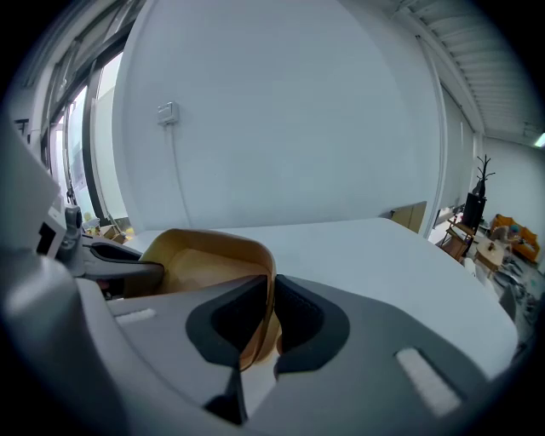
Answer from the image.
What's the range from the camera to the container @ (x=201, y=265) (cm)? Number only.
14.5

Estimate how far from the lens point (x=296, y=162) is. In cm, please. Number only.
48.3

What's the range from the camera to point (x=223, y=151) (cm)? Number only.
44.7

Which lies at the greater depth: point (x=206, y=172) or point (x=370, y=264)?
point (x=206, y=172)

Point (x=194, y=169) or point (x=239, y=250), farther from camera?
point (x=194, y=169)

distance from the container @ (x=201, y=265) to point (x=223, y=151) (cm)? Number only.
44.1

